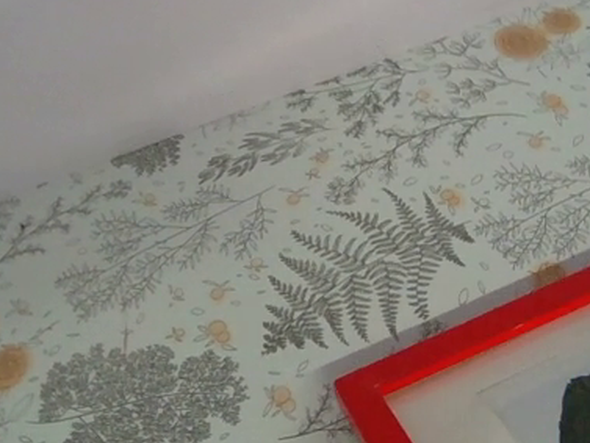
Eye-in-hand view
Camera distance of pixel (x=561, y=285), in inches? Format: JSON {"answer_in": 16.6}
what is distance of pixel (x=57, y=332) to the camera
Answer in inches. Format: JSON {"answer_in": 17.5}
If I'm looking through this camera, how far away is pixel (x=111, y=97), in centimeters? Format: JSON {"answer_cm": 47.6}
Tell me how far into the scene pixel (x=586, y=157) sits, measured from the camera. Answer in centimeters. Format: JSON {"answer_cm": 48.9}
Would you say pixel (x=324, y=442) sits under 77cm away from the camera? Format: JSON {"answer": true}
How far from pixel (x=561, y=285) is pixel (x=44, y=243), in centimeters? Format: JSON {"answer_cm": 34.5}
